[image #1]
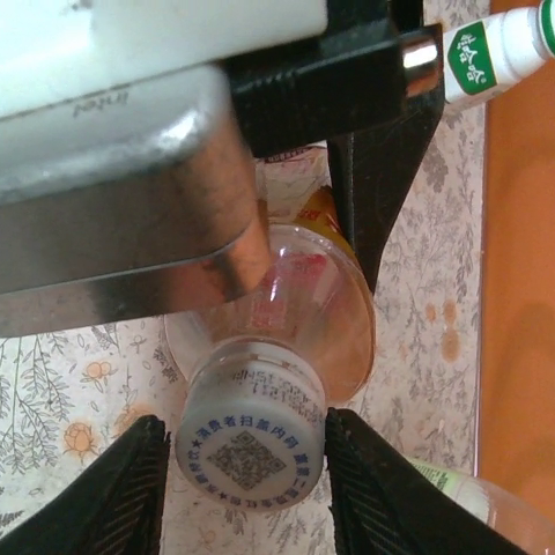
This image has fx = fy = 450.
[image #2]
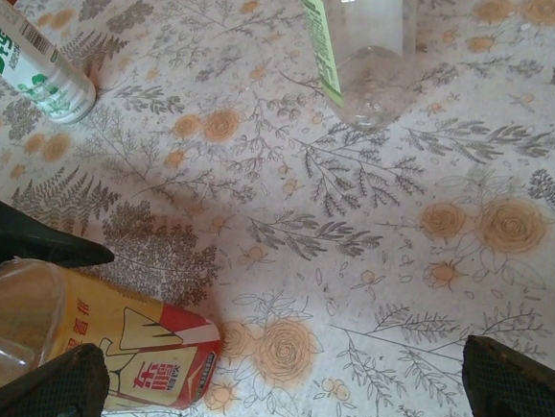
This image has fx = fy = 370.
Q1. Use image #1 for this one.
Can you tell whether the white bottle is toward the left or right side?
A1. right

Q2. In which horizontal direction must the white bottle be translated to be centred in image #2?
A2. right

